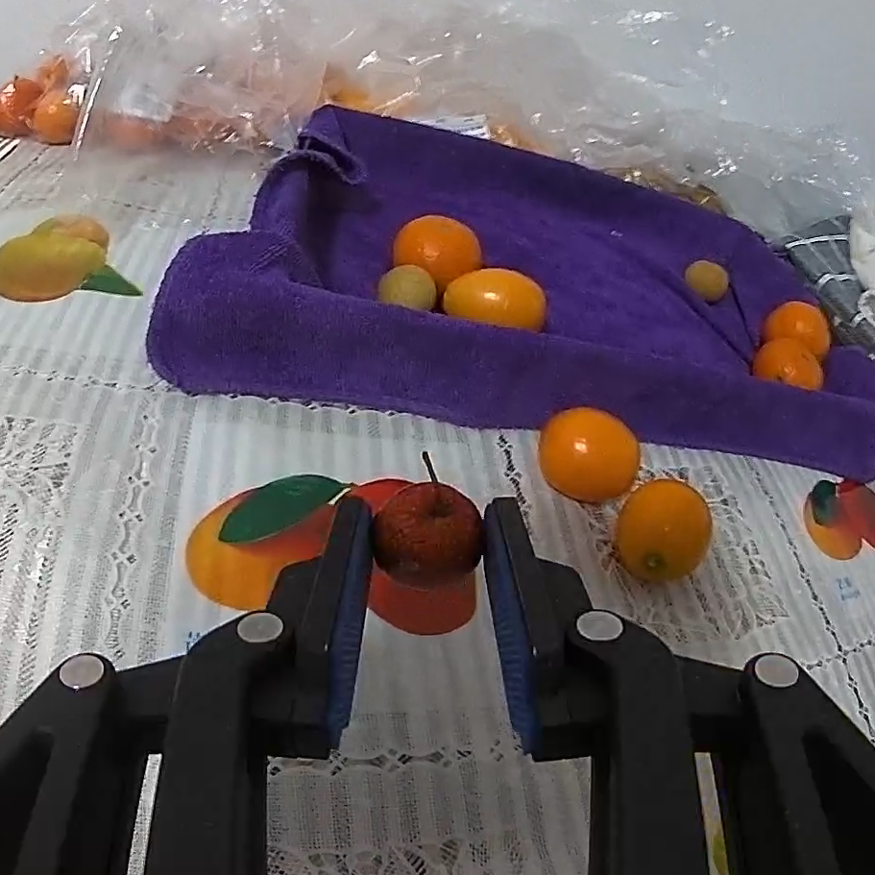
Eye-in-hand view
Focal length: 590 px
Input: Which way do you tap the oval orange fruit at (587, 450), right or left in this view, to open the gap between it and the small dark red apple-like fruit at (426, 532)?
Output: Right
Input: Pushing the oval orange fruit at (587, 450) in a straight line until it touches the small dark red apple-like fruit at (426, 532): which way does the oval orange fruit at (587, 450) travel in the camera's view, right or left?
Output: Left
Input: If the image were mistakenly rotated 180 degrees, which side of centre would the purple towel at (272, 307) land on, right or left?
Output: Right
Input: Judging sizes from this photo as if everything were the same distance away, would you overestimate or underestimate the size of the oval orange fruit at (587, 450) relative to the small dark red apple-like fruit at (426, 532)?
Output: Underestimate
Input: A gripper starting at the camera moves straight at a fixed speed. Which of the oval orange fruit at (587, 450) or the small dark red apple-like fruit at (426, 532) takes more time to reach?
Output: The oval orange fruit
